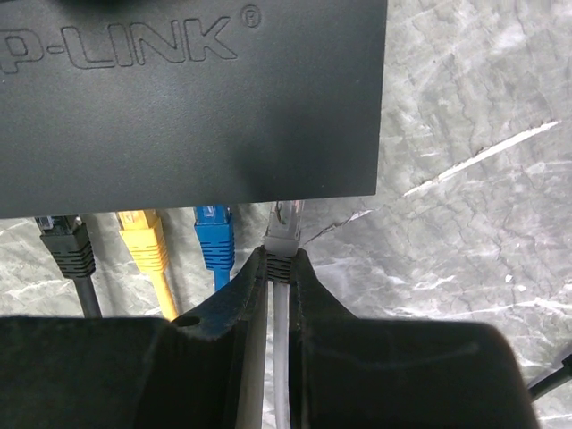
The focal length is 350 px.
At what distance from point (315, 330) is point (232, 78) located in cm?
8.2

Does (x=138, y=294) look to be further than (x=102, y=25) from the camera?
Yes

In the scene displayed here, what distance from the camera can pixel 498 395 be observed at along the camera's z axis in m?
0.030

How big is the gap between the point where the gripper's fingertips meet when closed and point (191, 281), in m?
0.046

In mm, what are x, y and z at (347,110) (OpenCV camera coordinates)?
(16, -30, 103)

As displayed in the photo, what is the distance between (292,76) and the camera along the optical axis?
0.319 feet

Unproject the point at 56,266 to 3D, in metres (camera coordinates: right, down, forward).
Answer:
(-0.106, 0.024, 0.156)

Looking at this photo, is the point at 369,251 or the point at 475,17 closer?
the point at 475,17

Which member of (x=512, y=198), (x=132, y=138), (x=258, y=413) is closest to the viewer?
(x=258, y=413)

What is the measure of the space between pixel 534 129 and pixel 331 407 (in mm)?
146

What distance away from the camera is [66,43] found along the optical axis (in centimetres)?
9.1

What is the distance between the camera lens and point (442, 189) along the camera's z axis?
0.144 m

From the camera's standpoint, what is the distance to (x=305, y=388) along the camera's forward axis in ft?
0.099

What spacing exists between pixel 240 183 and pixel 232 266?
0.048 metres

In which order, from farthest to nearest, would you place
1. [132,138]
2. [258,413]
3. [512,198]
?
[512,198] → [132,138] → [258,413]

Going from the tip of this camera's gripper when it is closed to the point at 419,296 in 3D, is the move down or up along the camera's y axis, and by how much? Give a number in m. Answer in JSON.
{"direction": "down", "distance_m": 0.023}

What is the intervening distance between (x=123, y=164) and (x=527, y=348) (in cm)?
22.2

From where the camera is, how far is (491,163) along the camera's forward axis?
14.0 centimetres

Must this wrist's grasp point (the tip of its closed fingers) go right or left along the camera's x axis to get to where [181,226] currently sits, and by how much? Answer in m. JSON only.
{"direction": "left", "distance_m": 0.042}

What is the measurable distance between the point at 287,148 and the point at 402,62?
0.174 feet

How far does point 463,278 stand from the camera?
16.8 cm

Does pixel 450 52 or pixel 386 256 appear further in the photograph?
pixel 386 256

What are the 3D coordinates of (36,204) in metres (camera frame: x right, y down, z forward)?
(-0.083, -0.003, 0.113)

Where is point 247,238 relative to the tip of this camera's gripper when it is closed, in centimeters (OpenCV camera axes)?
(-1.4, -0.7, 0.3)

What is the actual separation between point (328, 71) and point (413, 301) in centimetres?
12.4

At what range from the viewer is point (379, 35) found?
94 mm

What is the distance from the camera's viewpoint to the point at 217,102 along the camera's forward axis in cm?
10.0
